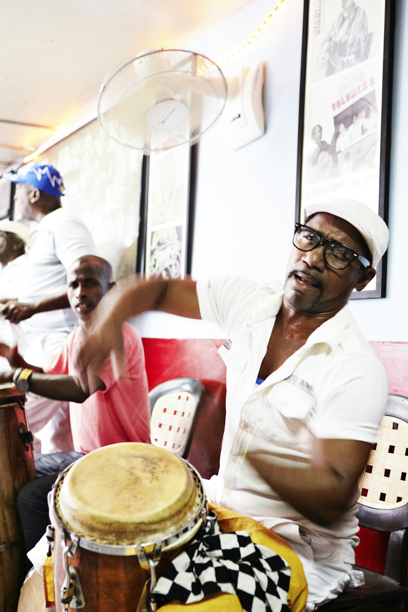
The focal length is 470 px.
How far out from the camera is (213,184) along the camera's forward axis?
3.07 metres

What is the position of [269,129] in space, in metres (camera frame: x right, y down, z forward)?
(0.37, -0.98, 2.64)

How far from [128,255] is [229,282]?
2.22m

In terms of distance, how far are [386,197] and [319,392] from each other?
0.98 metres

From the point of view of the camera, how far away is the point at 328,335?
4.63 ft

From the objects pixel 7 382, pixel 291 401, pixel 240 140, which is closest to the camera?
pixel 291 401

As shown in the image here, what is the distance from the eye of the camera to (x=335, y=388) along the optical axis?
4.18ft

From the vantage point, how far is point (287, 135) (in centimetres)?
251

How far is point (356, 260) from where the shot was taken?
61.4 inches

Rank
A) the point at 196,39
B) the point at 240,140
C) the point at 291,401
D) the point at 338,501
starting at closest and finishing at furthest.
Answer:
the point at 338,501
the point at 291,401
the point at 240,140
the point at 196,39

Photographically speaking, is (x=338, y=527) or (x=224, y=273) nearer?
(x=338, y=527)

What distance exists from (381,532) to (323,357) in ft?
2.91

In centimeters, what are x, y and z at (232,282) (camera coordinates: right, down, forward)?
(11, -9, 176)

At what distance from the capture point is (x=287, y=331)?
1607 mm

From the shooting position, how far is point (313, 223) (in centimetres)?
162

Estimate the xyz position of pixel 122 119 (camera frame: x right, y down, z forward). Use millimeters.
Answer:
(-427, -976, 2489)

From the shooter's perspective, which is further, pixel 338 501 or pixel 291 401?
pixel 291 401

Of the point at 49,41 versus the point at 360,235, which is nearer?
the point at 360,235

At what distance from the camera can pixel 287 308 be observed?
64.3 inches

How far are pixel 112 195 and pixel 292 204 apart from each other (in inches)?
85.2

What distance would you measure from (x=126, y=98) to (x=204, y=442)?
1.85 meters

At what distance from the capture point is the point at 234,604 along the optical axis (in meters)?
0.95

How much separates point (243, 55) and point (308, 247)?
1.86m
